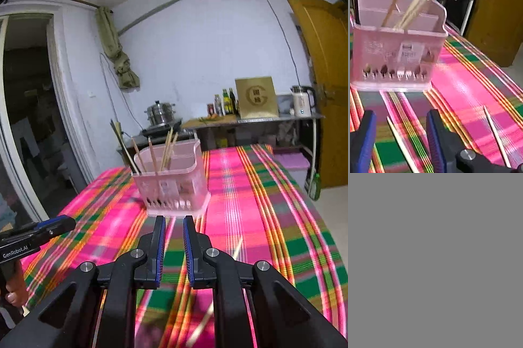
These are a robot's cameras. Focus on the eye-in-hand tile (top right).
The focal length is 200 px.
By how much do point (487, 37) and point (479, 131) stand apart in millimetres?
1612

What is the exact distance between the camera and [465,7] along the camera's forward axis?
4.983ft

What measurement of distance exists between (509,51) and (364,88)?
2.071 m

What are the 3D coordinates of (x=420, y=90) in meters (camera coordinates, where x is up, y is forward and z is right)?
(-0.008, 0.358, -0.028)

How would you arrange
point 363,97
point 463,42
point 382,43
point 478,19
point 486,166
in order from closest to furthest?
point 486,166
point 382,43
point 363,97
point 463,42
point 478,19

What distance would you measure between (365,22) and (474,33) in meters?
1.508

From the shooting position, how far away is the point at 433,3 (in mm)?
350

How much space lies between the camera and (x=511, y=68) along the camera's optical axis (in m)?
2.314

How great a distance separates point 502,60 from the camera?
2.159m

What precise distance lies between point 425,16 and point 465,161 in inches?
11.24

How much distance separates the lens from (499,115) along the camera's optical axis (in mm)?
366

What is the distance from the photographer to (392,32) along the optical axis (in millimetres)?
272

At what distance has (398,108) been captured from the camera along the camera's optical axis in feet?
1.015

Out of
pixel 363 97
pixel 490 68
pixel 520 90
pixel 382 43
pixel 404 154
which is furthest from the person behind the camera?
pixel 490 68

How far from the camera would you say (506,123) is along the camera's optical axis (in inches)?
14.06

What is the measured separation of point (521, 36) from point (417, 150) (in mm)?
2148

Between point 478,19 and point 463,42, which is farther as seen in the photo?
point 478,19

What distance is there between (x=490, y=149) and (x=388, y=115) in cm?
16.4

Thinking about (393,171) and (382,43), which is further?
(382,43)

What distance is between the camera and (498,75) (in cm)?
48.2

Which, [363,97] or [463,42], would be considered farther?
[463,42]

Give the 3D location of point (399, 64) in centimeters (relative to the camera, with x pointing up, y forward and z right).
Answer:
(3.5, 31.4, -5.7)

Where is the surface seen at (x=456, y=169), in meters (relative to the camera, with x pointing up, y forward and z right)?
(-0.033, 0.077, 0.009)
